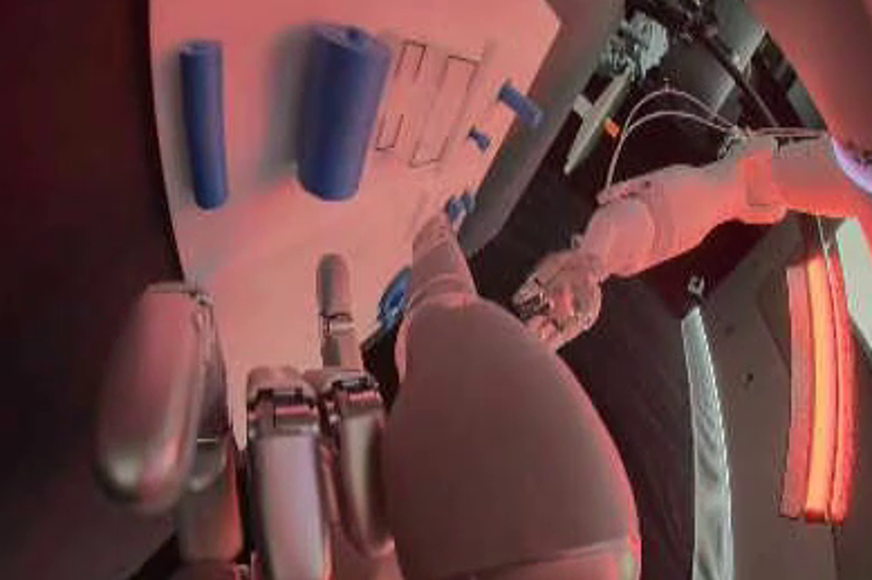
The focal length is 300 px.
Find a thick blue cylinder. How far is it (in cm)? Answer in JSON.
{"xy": [346, 68], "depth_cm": 9.3}
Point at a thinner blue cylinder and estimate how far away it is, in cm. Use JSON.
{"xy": [200, 59], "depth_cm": 6.2}
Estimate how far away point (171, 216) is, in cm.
10.1
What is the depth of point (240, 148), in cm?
10.9
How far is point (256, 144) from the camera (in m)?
0.114
